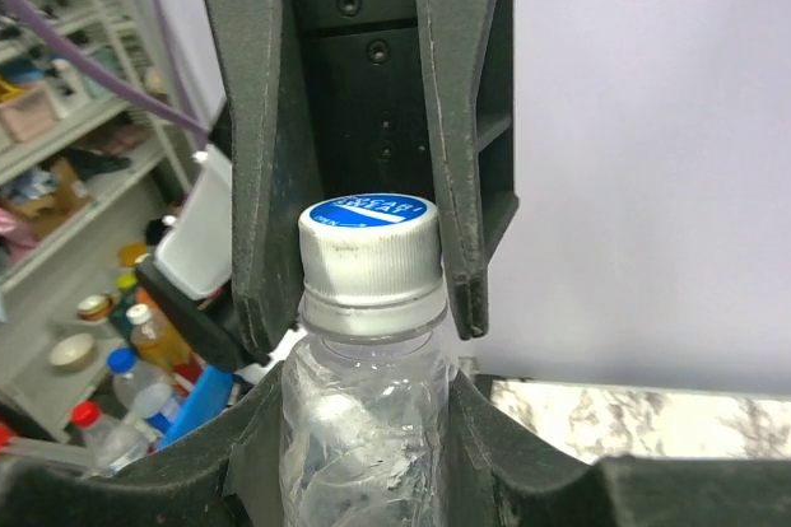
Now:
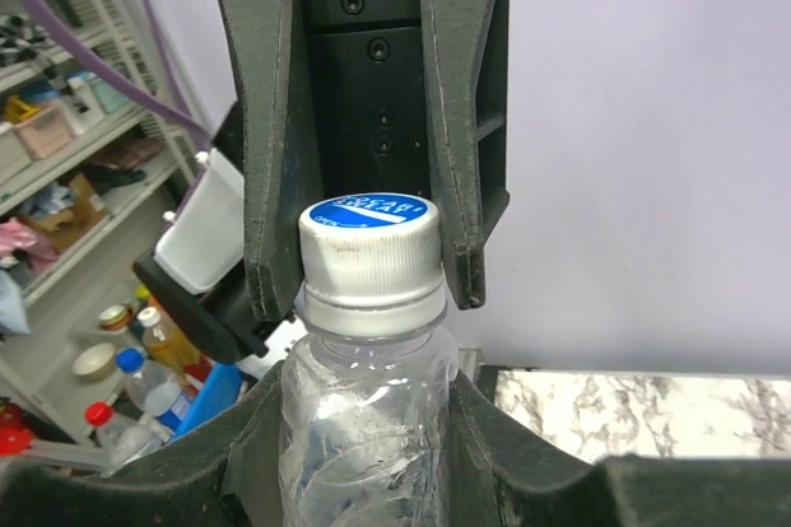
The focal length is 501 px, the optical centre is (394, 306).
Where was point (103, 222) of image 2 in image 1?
[86, 209]
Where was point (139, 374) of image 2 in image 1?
[130, 375]
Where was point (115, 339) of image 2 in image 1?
[94, 329]
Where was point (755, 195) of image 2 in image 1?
[759, 219]
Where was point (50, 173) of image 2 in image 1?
[31, 157]
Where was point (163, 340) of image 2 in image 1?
[153, 338]
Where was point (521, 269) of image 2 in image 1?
[522, 280]
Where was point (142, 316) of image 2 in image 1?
[131, 313]
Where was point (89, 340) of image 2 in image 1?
[67, 330]
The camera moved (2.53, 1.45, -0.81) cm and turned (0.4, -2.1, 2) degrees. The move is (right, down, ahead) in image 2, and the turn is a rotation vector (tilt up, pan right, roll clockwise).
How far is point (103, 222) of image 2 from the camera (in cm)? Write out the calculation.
In image 1: (86, 209)
Lens distortion: small
With the camera's turn undone = (86, 209) rotated by (-0.4, 2.1, -2) degrees = (108, 225)
Disparity in x = 108 − 103 = 5 px, too small to triangulate
Depth ≈ 214.2 cm
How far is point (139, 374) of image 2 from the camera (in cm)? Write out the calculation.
In image 1: (130, 375)
Lens distortion: small
With the camera's turn undone = (130, 375) rotated by (-0.4, 2.1, -2) degrees = (155, 386)
Disparity in x = 155 − 139 = 16 px
Pixels from centre = 155 − 394 = -239 px
Depth = (focal length × move right − pixels from centre × move ahead) / disparity = (501 × 2.53 − (-239) × (-0.81)) / 16 = (1267.53 − 193.59) / 16 = 1073.94 / 16 = 67.1 cm
